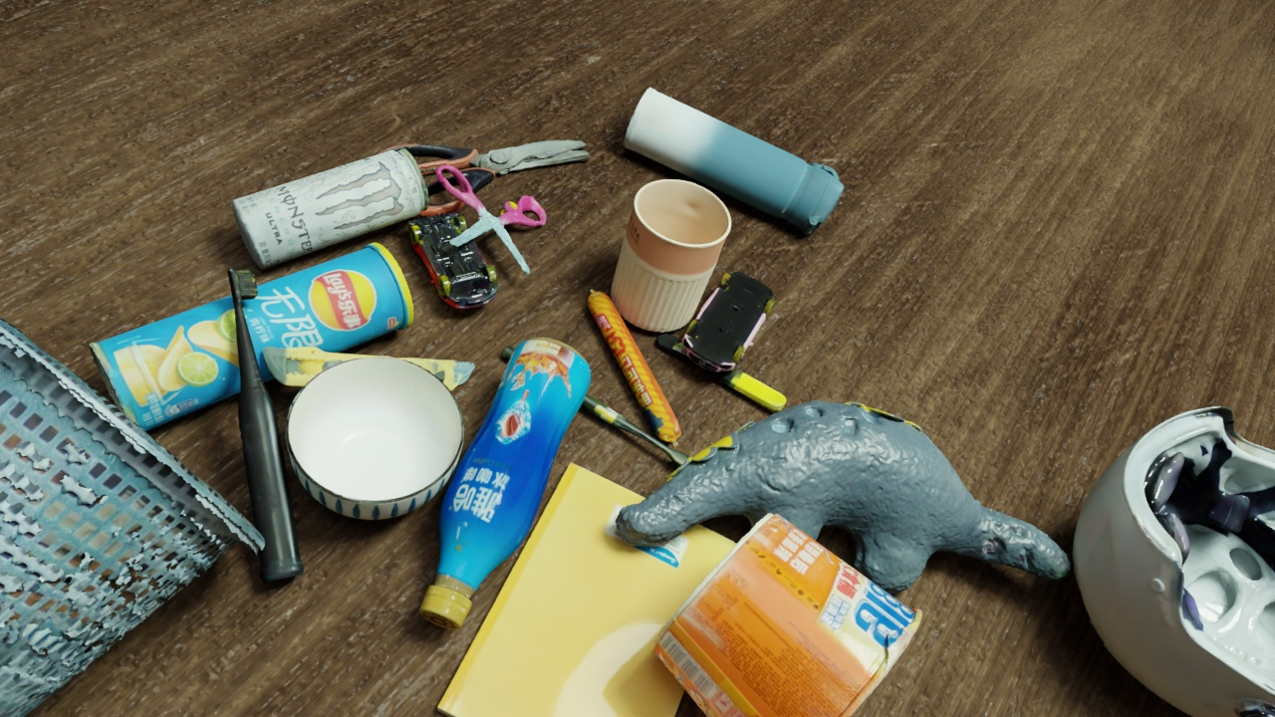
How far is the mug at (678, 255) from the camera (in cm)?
79.1
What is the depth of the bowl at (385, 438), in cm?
64.0
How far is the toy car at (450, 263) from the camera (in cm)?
77.3
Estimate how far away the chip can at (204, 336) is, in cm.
66.8
